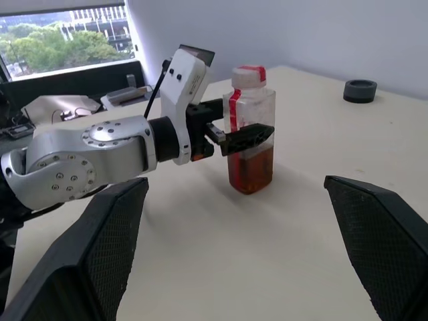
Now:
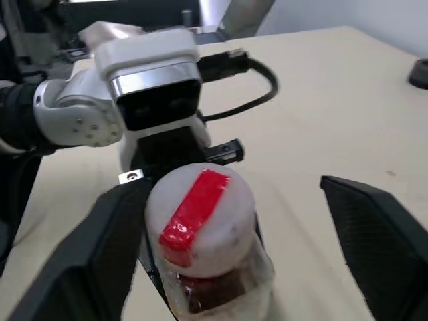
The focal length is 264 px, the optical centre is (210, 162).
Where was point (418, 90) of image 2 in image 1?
[354, 104]
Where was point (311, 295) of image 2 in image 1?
[337, 294]
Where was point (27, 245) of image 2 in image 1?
out of view
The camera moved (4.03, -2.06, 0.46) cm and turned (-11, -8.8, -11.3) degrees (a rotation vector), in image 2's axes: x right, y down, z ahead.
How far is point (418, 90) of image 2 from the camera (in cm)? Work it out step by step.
Match in image 1: (354, 104)
Lens distortion: too large to triangulate
Depth ≈ 48.8 cm
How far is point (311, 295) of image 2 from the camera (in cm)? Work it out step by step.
Match in image 1: (337, 294)
Lens distortion: small
Without the rotation = (337, 294) rotated by (11, 8.8, 11.3) degrees = (353, 269)
Shift in x = 353 − 311 = 42 px
Pixels from centre = 353 − 210 = 143 px
Depth = (focal length × move right − pixels from centre × move ahead) / shift = (264 × 4.03 − 143 × 0.46) / 42 = (1063.92 − 65.78) / 42 = 998.14 / 42 = 23.8 cm
